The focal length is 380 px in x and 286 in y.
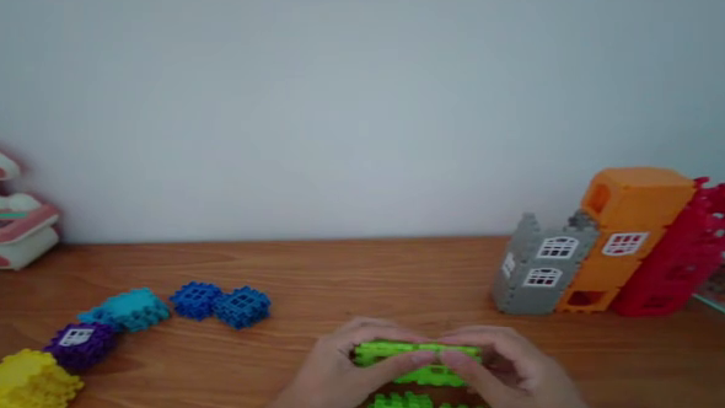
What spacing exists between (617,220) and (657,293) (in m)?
0.135

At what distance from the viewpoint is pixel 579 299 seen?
1.542 feet

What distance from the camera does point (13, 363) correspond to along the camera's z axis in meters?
0.269

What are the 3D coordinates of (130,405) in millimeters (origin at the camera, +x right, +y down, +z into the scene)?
(-217, 245, 286)

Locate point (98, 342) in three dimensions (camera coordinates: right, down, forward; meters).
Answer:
(-0.275, 0.185, 0.334)

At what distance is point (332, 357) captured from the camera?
28.0 centimetres

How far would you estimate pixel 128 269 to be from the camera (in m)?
0.533

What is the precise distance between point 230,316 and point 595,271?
384 millimetres

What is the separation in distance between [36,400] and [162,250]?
1.227ft

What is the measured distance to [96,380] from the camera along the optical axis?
0.319 m

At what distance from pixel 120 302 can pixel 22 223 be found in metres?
0.269

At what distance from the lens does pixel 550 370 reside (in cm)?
26.9

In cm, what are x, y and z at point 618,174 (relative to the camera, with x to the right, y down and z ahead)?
(21.2, -2.6, 37.3)

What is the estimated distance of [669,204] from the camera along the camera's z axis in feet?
1.188

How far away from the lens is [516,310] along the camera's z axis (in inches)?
16.77

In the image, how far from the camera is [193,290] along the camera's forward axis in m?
0.450
